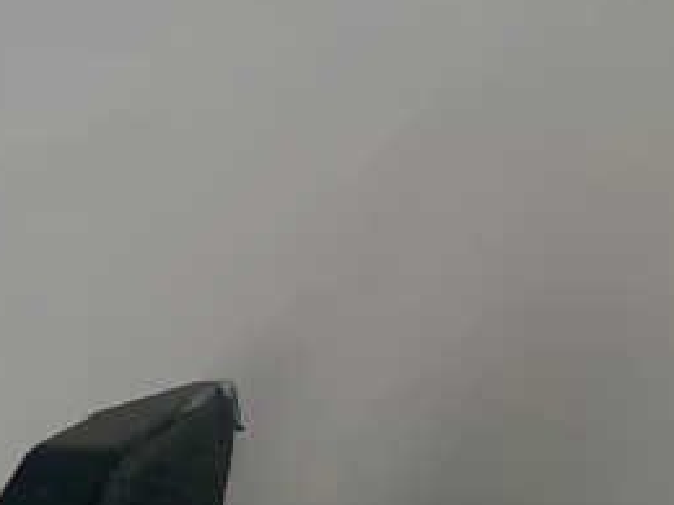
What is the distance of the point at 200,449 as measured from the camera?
92mm

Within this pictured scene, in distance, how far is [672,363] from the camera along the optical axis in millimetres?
123

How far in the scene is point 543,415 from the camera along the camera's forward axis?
0.119 metres

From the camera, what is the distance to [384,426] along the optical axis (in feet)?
0.384

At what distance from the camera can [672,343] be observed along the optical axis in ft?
0.409

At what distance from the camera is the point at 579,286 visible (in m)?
0.130

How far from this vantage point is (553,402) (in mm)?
120

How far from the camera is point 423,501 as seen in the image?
0.112 m

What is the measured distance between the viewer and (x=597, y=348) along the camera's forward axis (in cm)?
12.5
